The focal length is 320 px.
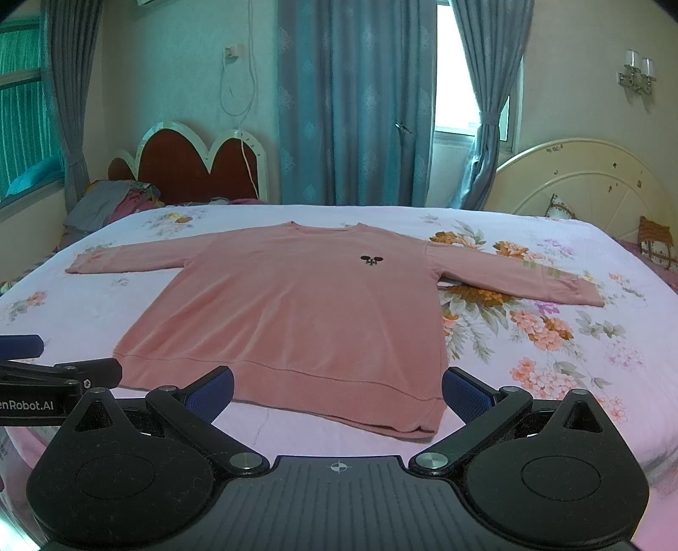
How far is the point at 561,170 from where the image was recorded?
136.4 centimetres

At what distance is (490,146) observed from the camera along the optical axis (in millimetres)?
1378

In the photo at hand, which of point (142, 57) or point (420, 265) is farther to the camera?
point (142, 57)

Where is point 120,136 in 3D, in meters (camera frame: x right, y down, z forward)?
(-1.647, -1.196, 1.742)

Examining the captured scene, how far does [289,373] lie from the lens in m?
0.356

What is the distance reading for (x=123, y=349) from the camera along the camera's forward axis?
371mm

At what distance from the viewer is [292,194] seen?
68.40 inches

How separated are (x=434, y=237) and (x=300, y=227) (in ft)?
1.093

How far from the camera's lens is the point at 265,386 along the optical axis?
0.336m

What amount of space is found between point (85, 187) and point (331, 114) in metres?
1.825

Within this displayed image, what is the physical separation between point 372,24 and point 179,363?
5.572ft

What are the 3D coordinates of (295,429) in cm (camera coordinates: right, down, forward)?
(-4.3, 13.5, 29.4)

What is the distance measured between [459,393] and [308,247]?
0.582 m

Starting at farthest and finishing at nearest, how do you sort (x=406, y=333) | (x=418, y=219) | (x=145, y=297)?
(x=418, y=219)
(x=145, y=297)
(x=406, y=333)

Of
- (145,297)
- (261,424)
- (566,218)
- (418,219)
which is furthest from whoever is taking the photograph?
(566,218)

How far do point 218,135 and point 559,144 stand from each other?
6.686ft

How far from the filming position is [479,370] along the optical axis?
36.0 centimetres

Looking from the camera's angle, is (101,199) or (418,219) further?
(101,199)

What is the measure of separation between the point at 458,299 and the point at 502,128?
1487mm

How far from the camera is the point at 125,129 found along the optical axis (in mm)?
1709

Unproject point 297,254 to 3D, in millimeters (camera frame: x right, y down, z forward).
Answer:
(-84, -82, 637)

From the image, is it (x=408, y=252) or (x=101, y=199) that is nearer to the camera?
(x=408, y=252)

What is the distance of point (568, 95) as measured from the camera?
1.157 meters
